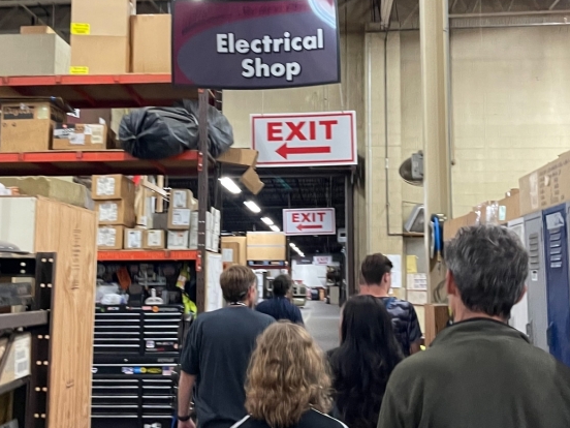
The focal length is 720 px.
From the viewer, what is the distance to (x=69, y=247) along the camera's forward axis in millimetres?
3472

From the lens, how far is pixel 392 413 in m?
1.77

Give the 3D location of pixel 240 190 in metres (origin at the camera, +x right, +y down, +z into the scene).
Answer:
(-1.00, -0.52, 15.71)

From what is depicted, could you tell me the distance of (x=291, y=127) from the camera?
1098cm

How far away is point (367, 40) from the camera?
41.6 ft

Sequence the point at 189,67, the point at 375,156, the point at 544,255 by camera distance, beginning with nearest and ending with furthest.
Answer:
the point at 544,255 → the point at 189,67 → the point at 375,156

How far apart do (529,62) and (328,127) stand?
4.12 meters

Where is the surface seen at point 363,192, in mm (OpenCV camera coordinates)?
(1395, -388, 12830)

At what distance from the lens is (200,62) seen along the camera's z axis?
443 centimetres

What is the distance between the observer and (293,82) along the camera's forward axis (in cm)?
430

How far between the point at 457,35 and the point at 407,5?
1046 mm

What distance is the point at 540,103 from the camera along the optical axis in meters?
12.4

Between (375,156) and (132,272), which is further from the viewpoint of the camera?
(375,156)

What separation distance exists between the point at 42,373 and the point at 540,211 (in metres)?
2.49

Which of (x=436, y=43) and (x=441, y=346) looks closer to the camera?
(x=441, y=346)

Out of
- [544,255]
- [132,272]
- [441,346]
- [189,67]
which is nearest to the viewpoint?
[441,346]

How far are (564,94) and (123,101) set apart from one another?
8616 millimetres

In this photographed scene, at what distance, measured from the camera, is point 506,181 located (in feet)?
40.0

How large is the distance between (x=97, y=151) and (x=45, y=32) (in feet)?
18.9

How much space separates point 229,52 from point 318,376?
2.52m

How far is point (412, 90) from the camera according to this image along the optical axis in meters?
12.7

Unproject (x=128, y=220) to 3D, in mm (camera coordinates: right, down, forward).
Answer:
(-1429, 58, 6473)

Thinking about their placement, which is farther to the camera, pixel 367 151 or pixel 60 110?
pixel 367 151
